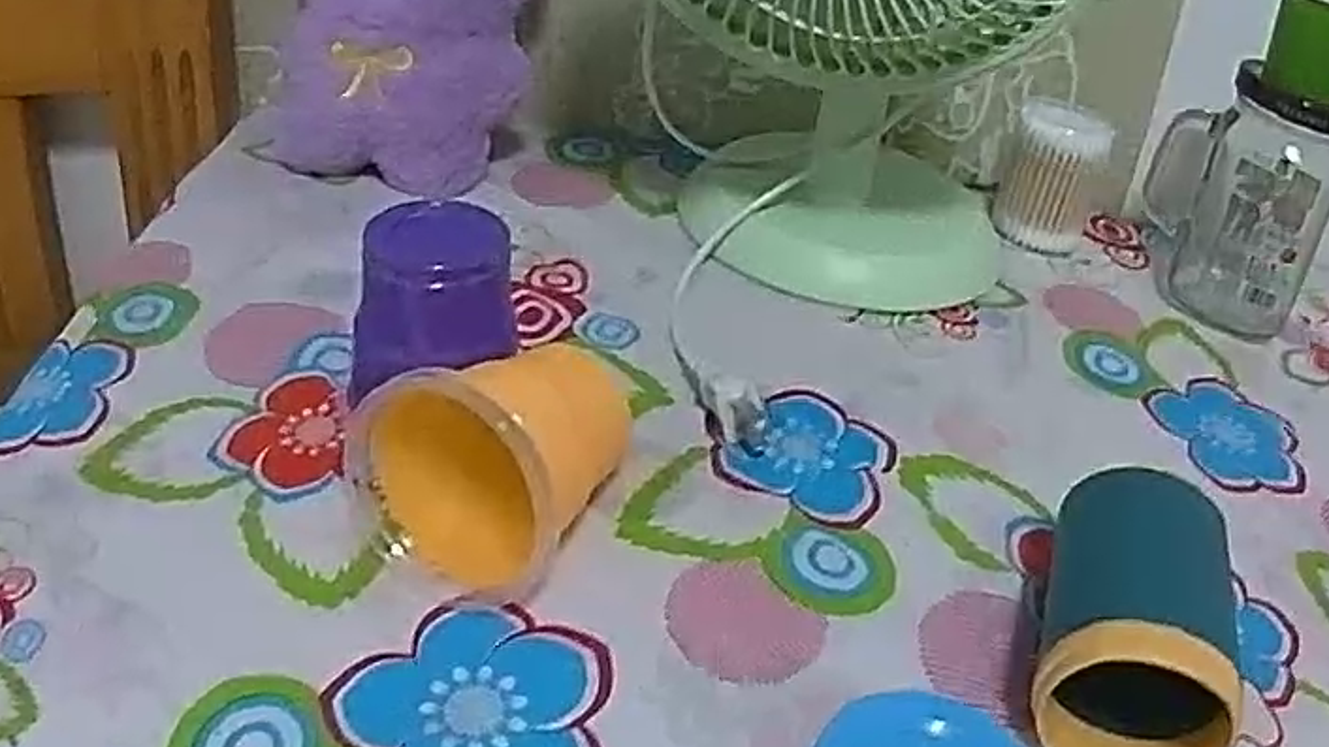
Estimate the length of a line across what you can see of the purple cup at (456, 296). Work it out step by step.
Real size ≈ 5.4 cm
Endpoints: (358, 303), (510, 293)
Apparent size = √((510 − 358)² + (303 − 293)²) = 152 px
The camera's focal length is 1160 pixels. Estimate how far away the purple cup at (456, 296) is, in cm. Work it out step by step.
Distance = focal length × real size / apparent size = 1160 × 5.4 / 152 = 41.2 cm
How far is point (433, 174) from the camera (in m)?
0.593
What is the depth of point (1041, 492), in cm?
45.0
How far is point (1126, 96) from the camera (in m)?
0.635
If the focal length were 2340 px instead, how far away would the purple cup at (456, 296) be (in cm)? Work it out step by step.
Distance = focal length × real size / apparent size = 2340 × 5.4 / 152 = 83.1 cm
